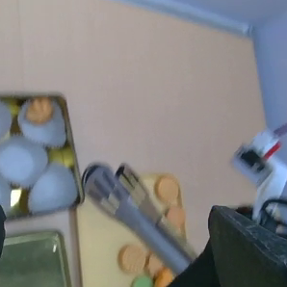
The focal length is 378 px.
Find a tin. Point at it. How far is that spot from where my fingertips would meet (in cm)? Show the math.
Where the fingertips would meet: pixel (106, 213), depth ≈ 14.9 cm
Tin: pixel (9, 156), depth ≈ 52.8 cm
Forward = object depth - fingertip depth = 52.8 - 14.9 = 37.9 cm
Right of the fingertips ≈ -15.1 cm
Down from the fingertips ≈ -3.8 cm
Straight-line distance = √(forward² + right² + down²) = √(37.9² + (-15.1)² + (-3.8)²) = 41.0 cm
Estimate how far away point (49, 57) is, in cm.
62.0
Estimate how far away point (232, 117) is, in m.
0.85
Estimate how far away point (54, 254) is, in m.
0.56
